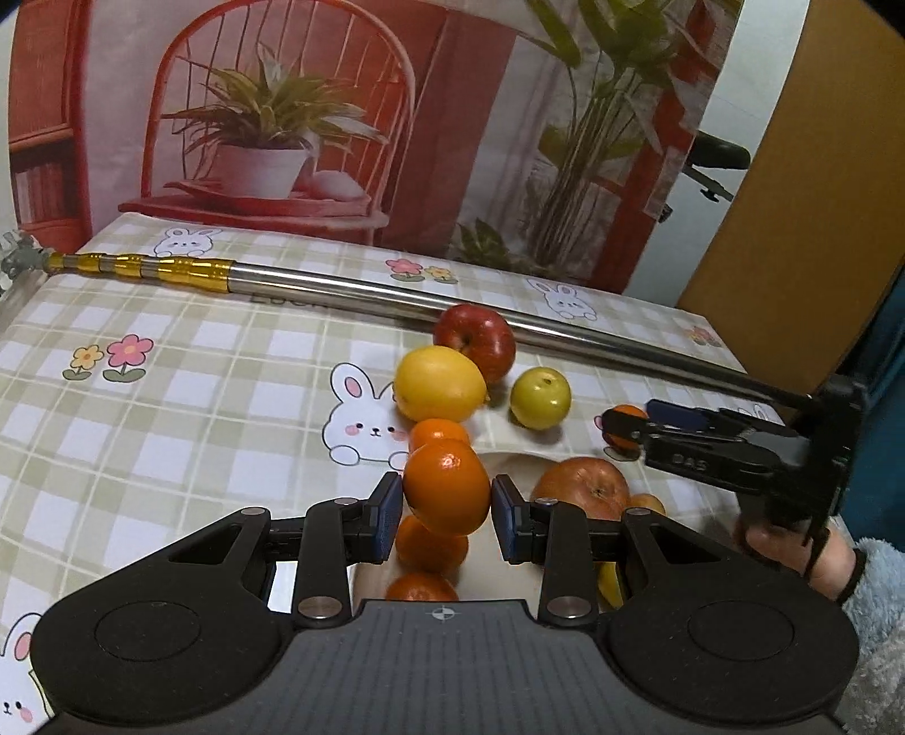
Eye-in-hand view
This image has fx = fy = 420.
(1) Suppose a radar at the camera lens pinged once. Would the echo off the yellow lemon arrive before the echo off the glossy round orange at pixel column 447, row 488?
Solution: no
(2) To line the reddish apple at pixel column 583, row 488 up vertically with the yellow lemon in the picture, must the reddish apple at pixel column 583, row 488 slide to the left?
Solution: yes
(3) After trading the spots of the reddish apple at pixel column 583, row 488 and the yellow lemon, which way would the yellow lemon have moved in the picture, right or left?
Solution: right
(4) If a torch held at the camera lights two identical objects, which ends up lit more weakly, the yellow lemon or the glossy round orange at pixel column 447, row 488?
Solution: the yellow lemon
